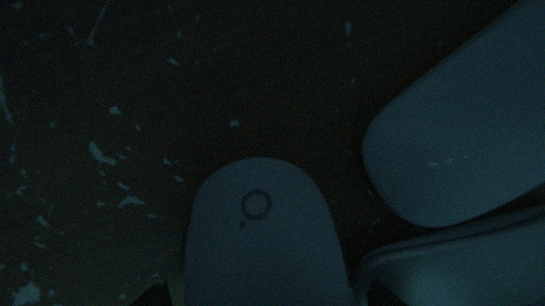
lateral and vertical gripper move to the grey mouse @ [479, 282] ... 0.088 m right, then 0.008 m up.
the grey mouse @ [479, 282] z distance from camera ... 0.093 m.
